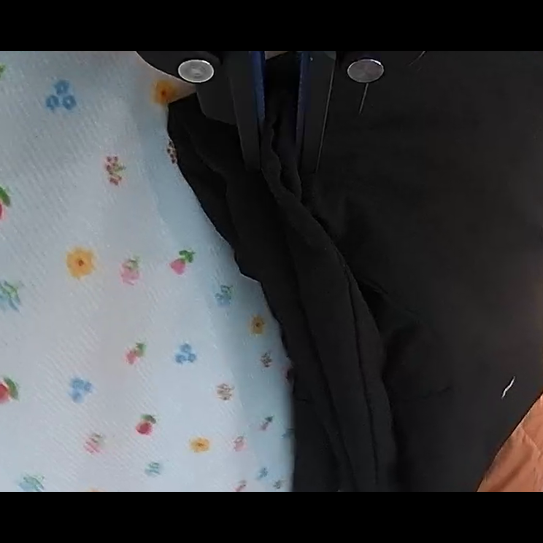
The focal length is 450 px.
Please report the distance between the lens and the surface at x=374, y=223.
Approx. 6.4in.

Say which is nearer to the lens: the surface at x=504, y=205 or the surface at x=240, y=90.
The surface at x=240, y=90.

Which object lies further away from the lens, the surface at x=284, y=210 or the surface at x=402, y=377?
The surface at x=402, y=377.

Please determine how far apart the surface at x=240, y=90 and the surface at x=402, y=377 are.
Approx. 5.7in.

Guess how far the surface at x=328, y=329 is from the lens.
Approx. 5.8in.

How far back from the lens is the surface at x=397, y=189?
Approx. 6.5in.

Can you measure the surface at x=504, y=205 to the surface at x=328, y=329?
Approx. 5.0in.

